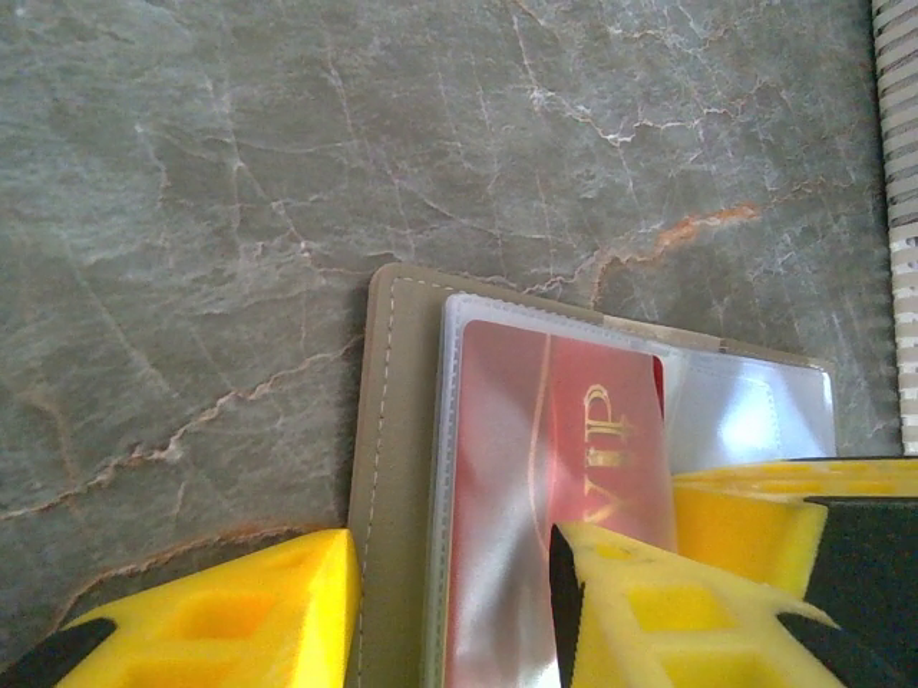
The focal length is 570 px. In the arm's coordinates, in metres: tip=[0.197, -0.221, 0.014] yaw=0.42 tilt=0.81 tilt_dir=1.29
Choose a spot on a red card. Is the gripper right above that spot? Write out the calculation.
Red card: at (547, 430)
Going straight down, the gripper lands at: (459, 553)
Error right in the image ≈ 0.017 m
Error up in the image ≈ 0.020 m
Image right, in the arm's axes = (cos(yaw), sin(yaw)) = (cos(0.42), sin(0.42)) = (0.913, 0.408)
Image up, in the arm's axes = (-sin(yaw), cos(yaw)) = (-0.408, 0.913)
Move = error right · image right + error up · image up = 0.017 · (0.913, 0.408) + 0.020 · (-0.408, 0.913) = (0.007, 0.025) m
Goal = tip + move = (0.197, -0.221) + (0.007, 0.025) = (0.204, -0.196) m
Length of the move = √(0.007² + 0.025²) = 0.026 m
Lined up (within 0.02 m)? 0.026 ≥ 0.02, so no
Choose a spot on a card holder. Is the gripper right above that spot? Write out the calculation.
Card holder: at (389, 430)
Going straight down, the gripper lands at: (459, 553)
Error right in the image ≈ -0.008 m
Error up in the image ≈ 0.020 m
Image right, in the arm's axes = (cos(yaw), sin(yaw)) = (cos(0.42), sin(0.42)) = (0.913, 0.408)
Image up, in the arm's axes = (-sin(yaw), cos(yaw)) = (-0.408, 0.913)
Move = error right · image right + error up · image up = -0.008 · (0.913, 0.408) + 0.020 · (-0.408, 0.913) = (-0.015, 0.015) m
Goal = tip + move = (0.197, -0.221) + (-0.015, 0.015) = (0.182, -0.206) m
Length of the move = √((-0.015)² + 0.015²) = 0.021 m
Lined up (within 0.02 m)? 0.021 ≥ 0.02, so no
